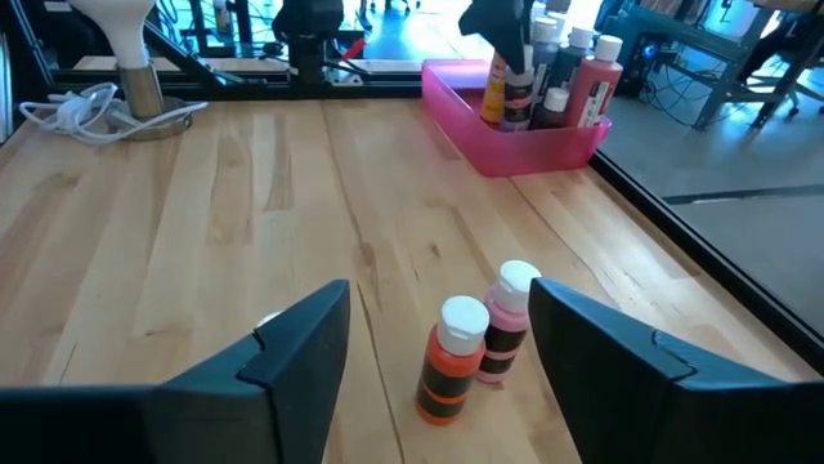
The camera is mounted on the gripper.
If a depth image from this camera shows near things brighter, would the pink-bodied bottle located at (507, 295) appear darker than the large bottle located at (571, 56)?
no
A rangefinder aimed at the orange-bodied bottle located at (453, 358) accidentally measured the pink bottle located at (599, 70) instead. Is the resulting reading for the orange-bodied bottle located at (453, 358) too high or too low?
too high
From the camera's viewpoint, should the orange-bodied bottle located at (453, 358) be moved right or left to close the sideways gap to the pink bottle located at (599, 70)?
right
Which fits the blank to make this false, farther from or closer to: 'the pink-bodied bottle located at (507, 295) is ___ the camera than the pink bottle located at (599, 70)'?
farther from
